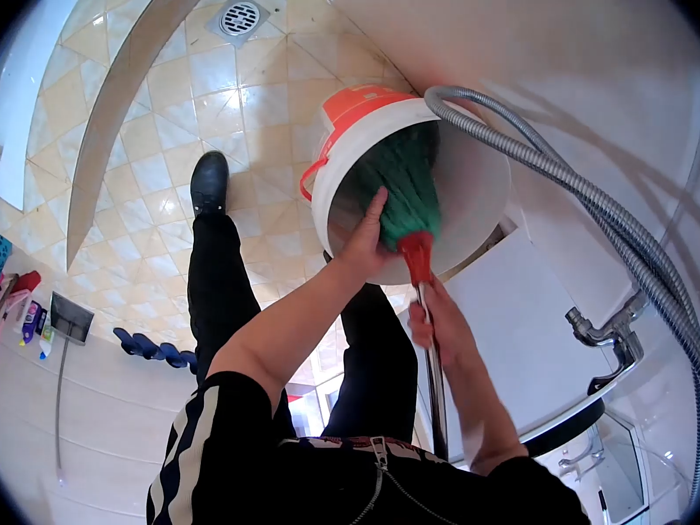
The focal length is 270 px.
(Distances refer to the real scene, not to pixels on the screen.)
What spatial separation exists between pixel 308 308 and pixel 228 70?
50.5cm

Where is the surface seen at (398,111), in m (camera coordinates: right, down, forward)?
(0.057, -0.179, 0.281)

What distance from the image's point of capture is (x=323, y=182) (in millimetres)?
330

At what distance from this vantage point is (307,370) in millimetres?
1954

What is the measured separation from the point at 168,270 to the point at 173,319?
1.017ft

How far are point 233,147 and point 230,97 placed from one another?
0.401 feet

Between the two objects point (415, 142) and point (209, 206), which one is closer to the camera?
point (415, 142)

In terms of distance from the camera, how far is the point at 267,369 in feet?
0.873

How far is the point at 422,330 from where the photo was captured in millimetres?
349

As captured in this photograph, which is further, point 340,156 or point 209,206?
point 209,206

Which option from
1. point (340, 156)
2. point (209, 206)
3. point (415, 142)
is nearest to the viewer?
point (340, 156)

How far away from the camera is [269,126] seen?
53.9 cm

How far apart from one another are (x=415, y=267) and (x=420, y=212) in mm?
82

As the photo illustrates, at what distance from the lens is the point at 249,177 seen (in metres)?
0.620

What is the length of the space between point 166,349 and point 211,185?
3.115ft

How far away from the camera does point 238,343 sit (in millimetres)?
271

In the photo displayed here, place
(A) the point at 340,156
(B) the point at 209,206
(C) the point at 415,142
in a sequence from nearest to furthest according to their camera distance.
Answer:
(A) the point at 340,156 → (C) the point at 415,142 → (B) the point at 209,206

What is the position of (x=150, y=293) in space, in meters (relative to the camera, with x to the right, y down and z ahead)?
(-0.731, 0.109, 0.784)

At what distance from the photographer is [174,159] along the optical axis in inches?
20.22

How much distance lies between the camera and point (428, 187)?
1.381ft

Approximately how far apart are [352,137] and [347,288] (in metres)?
0.193

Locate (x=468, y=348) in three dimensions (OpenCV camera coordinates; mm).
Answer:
(160, 115, 327)
